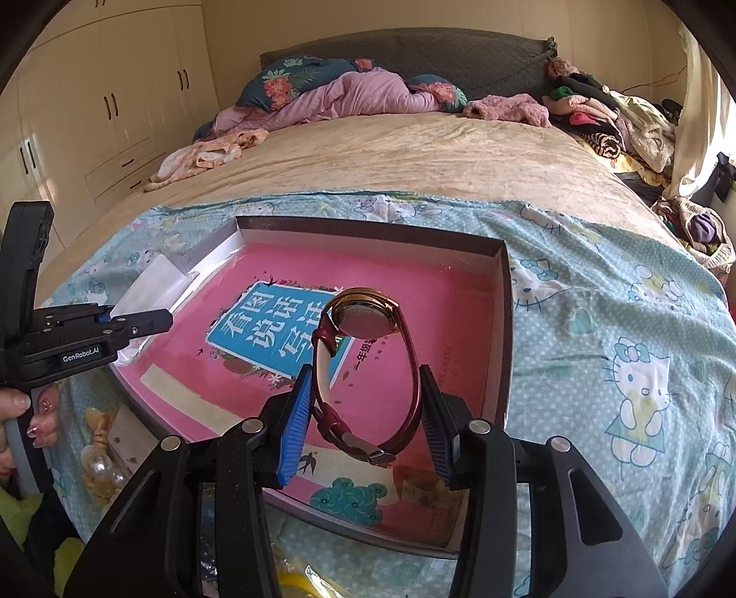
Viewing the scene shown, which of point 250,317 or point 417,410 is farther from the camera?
point 250,317

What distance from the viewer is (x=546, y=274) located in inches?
9.22

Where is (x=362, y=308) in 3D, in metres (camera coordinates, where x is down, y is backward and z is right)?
(0.003, -0.124, -0.001)

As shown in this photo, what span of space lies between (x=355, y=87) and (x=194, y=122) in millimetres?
1863

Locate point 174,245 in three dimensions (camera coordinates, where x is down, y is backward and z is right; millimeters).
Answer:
(-87, -356, -294)

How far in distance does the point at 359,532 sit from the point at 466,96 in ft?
6.48

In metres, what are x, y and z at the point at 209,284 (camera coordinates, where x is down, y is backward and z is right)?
(-0.019, -0.273, -0.169)

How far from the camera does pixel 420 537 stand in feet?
0.34

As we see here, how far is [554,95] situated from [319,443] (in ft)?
6.25

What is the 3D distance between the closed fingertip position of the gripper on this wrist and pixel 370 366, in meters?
0.05

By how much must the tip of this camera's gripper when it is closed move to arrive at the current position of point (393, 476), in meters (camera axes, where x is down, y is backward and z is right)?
(0.056, 0.000, 0.014)

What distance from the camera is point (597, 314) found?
0.18 m

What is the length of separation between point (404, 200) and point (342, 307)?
289mm

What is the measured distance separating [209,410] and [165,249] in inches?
12.39

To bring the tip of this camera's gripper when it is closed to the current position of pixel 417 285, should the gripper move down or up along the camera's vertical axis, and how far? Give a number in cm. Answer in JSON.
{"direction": "up", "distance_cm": 5.1}

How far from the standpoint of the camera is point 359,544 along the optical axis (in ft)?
0.36

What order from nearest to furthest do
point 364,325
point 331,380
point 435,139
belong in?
point 364,325 → point 331,380 → point 435,139

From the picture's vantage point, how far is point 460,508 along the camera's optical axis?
0.361 ft

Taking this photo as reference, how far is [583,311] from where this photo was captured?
0.18 m

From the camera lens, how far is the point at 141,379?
0.18 metres

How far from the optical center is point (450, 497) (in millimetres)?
116

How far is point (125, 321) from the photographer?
0.469ft

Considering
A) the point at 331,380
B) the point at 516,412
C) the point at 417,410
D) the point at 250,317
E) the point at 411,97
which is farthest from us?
the point at 411,97

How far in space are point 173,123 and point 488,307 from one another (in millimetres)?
2783

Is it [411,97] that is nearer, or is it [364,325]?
[364,325]

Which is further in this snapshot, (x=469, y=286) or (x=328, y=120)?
(x=328, y=120)

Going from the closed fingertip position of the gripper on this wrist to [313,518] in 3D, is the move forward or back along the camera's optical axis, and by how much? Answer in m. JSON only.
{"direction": "back", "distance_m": 0.039}
